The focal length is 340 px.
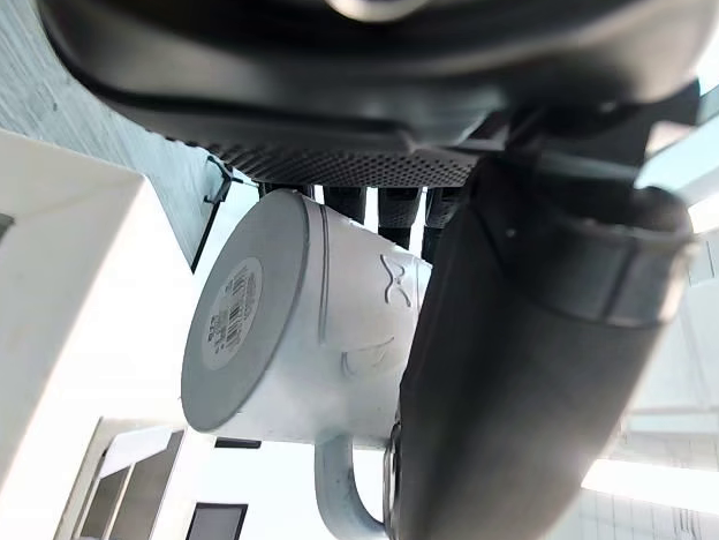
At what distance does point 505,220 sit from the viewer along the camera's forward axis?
4.6 centimetres

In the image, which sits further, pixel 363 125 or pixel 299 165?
pixel 299 165

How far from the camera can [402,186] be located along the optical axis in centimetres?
8.6

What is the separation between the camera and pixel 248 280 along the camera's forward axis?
9.5 cm

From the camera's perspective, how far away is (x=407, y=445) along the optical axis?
0.206ft

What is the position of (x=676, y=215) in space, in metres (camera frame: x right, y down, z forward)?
(0.039, -0.007, 0.041)

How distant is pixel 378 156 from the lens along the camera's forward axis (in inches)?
2.80

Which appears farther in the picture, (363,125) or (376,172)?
(376,172)

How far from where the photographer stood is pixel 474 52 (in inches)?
1.56

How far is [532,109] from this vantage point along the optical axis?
4.5 centimetres

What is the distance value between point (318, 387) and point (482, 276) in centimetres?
4.9

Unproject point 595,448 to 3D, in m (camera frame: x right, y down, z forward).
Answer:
(0.036, 0.027, 0.050)

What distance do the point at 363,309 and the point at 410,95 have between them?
51 millimetres

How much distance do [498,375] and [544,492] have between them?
0.025 m

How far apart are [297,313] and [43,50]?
1510mm

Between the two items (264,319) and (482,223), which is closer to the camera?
(482,223)

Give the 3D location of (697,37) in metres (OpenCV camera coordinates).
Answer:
(0.038, -0.026, 0.037)

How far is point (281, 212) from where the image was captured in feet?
0.317

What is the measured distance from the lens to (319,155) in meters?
0.074
